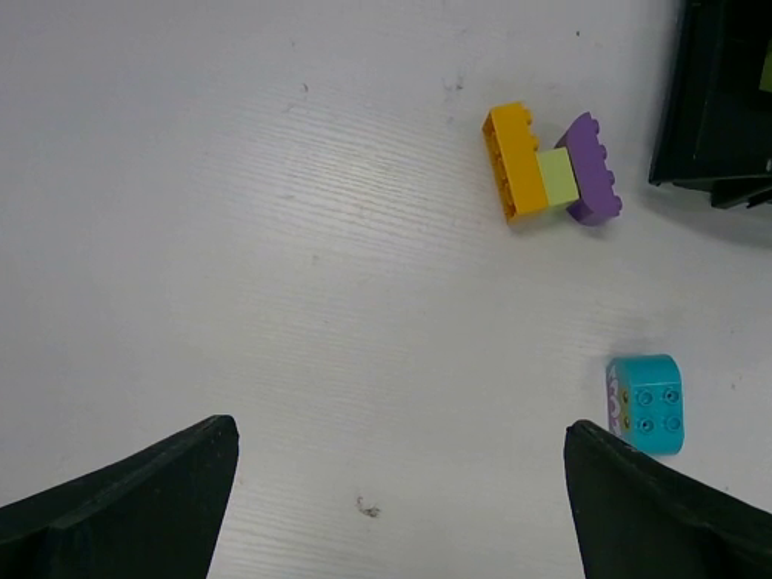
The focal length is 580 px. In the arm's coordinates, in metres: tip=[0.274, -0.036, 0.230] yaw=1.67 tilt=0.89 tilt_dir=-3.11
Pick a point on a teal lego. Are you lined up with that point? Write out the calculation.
Teal lego: at (646, 391)
Where the gripper would land if lowered straight down: (382, 392)
Gap right in the picture ≈ 0.152 m
Gap up in the picture ≈ 0.003 m
Picture right, in the arm's axes = (cos(yaw), sin(yaw)) = (cos(1.67), sin(1.67)) = (-0.099, 0.995)
Picture up, in the arm's axes = (-sin(yaw), cos(yaw)) = (-0.995, -0.099)
Move = gap right × picture right + gap up × picture up = 0.152 × (-0.099, 0.995) + 0.003 × (-0.995, -0.099) = (-0.018, 0.151) m
New position = tip + move = (0.274, -0.036) + (-0.018, 0.151) = (0.256, 0.115) m
Length of the move = √((-0.018)² + 0.151²) = 0.152 m
Lined up (within 0.02 m)? 0.152 ≥ 0.02, so no
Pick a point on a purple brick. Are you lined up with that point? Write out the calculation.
Purple brick: at (596, 206)
Where the gripper would land if lowered straight down: (382, 392)
Gap right in the picture ≈ 0.124 m
Gap up in the picture ≈ 0.110 m
Picture right, in the arm's axes = (cos(yaw), sin(yaw)) = (cos(1.67), sin(1.67)) = (-0.099, 0.995)
Picture up, in the arm's axes = (-sin(yaw), cos(yaw)) = (-0.995, -0.099)
Move = gap right × picture right + gap up × picture up = 0.124 × (-0.099, 0.995) + 0.110 × (-0.995, -0.099) = (-0.122, 0.112) m
New position = tip + move = (0.274, -0.036) + (-0.122, 0.112) = (0.152, 0.076) m
Length of the move = √((-0.122)² + 0.112²) = 0.166 m
Lined up (within 0.02 m)? 0.166 ≥ 0.02, so no
